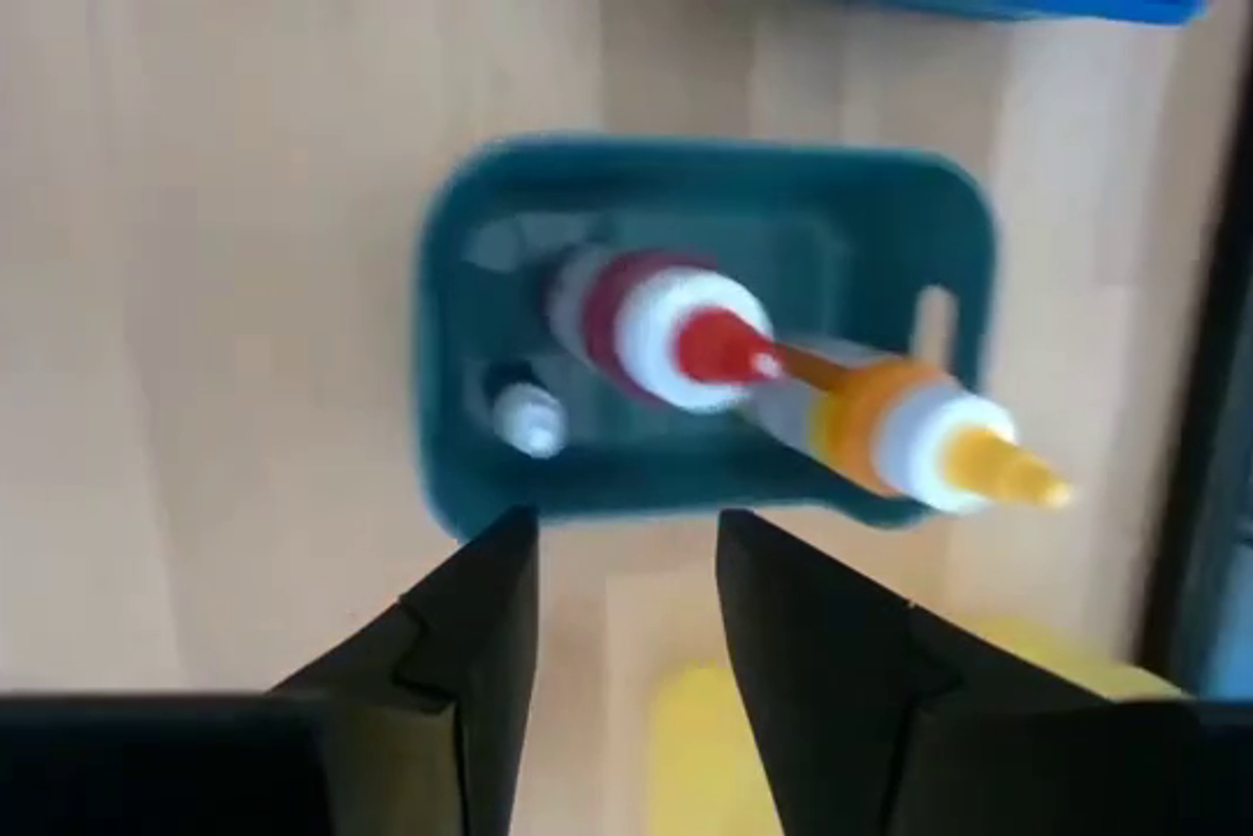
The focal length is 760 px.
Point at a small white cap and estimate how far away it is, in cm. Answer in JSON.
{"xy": [525, 419], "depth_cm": 20.2}
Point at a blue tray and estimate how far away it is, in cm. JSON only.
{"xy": [458, 349], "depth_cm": 23.3}
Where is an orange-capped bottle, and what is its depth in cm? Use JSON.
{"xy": [917, 435], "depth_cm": 16.8}
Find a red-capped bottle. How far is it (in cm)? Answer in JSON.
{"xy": [667, 333], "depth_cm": 14.6}
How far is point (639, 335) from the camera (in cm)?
14.8
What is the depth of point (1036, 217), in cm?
27.0
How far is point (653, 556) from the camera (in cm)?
27.0
